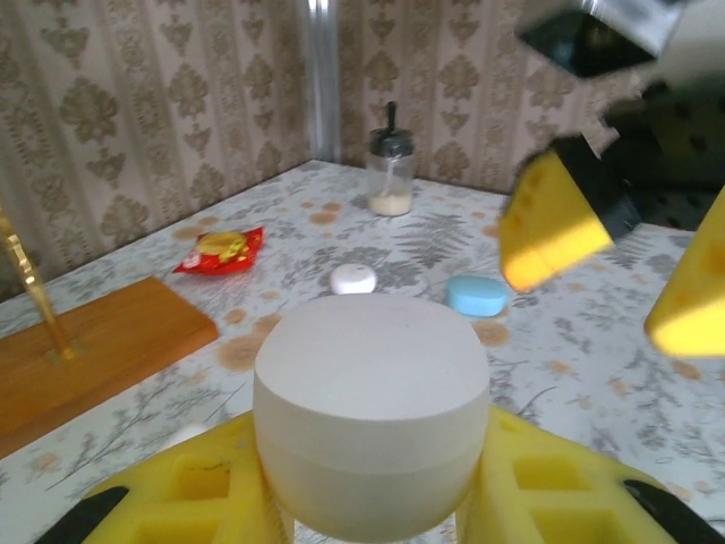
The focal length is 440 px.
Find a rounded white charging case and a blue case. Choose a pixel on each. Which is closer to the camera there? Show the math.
Rounded white charging case: at (372, 414), depth ≈ 5.6 cm
Blue case: at (476, 295), depth ≈ 41.7 cm
Comparison: 5.6 < 41.7
Answer: rounded white charging case
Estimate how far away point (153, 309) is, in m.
0.410
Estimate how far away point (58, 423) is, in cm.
31.6
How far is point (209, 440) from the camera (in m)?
0.074
